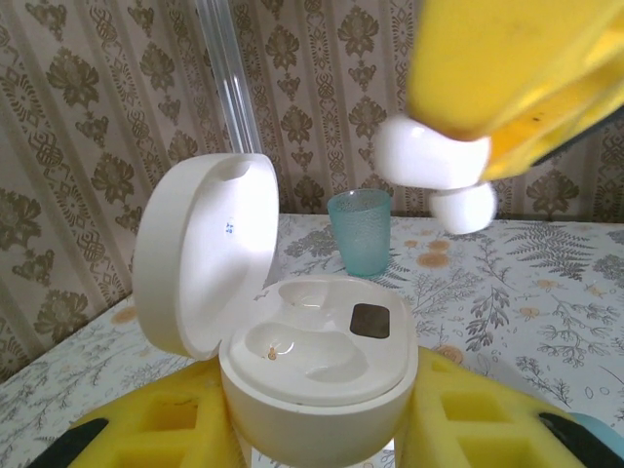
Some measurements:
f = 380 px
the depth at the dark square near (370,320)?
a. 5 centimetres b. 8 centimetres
b
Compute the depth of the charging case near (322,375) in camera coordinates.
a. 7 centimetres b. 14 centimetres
a
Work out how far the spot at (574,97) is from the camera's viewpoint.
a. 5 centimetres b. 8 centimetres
b
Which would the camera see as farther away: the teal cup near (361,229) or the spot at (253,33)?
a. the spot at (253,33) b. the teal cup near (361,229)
a
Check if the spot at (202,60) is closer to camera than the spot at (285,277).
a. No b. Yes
a
